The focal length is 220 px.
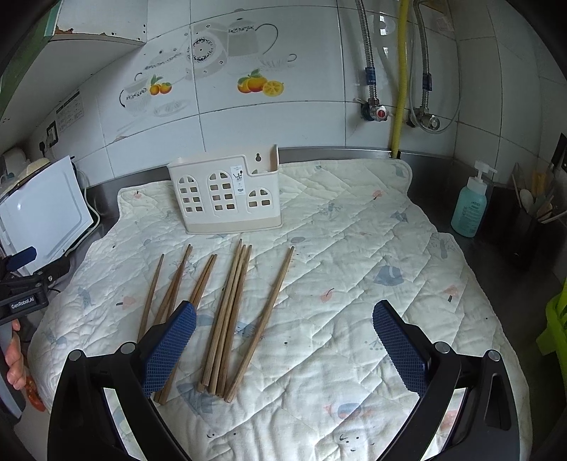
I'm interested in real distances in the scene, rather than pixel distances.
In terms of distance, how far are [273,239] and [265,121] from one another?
0.271 meters

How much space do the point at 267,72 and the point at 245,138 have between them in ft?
0.538

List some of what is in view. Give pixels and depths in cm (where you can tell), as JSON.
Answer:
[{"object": "cream plastic utensil holder", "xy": [227, 195], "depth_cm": 35.5}, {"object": "quilted cream mat", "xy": [354, 266], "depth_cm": 30.0}, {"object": "teal soap pump bottle", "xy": [471, 209]}]

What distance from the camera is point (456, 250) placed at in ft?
0.950

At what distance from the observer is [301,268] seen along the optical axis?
30.8 centimetres

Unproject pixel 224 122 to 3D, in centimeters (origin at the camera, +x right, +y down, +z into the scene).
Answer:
(-13.3, -27.0, 43.1)

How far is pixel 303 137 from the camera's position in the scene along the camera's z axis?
451 millimetres

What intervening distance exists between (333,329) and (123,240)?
0.476 metres

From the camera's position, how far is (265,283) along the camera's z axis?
0.288 meters

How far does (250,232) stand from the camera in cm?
39.0

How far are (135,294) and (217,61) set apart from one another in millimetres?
488

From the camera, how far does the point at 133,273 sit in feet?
1.036

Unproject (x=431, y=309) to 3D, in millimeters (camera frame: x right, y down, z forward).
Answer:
(186, 85, 219)

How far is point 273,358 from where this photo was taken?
201 millimetres

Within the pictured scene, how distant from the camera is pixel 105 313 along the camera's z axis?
0.243 m

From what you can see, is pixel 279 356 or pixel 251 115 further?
pixel 251 115

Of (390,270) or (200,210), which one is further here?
(200,210)

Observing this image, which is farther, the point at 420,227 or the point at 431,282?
the point at 420,227
